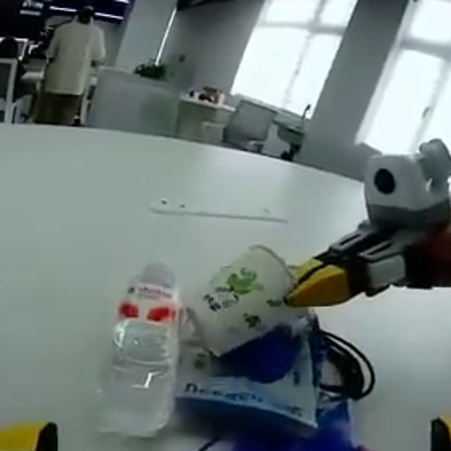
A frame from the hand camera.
Splitting the image with a vertical line between the plastic bottle at (135,392) and the paper cup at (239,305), is the paper cup in the right or left part? Return JSON. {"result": "right"}
Does nudging the plastic bottle at (135,392) toward the left edge of the picture mean closing in on the paper cup sideways? Return JSON. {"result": "no"}
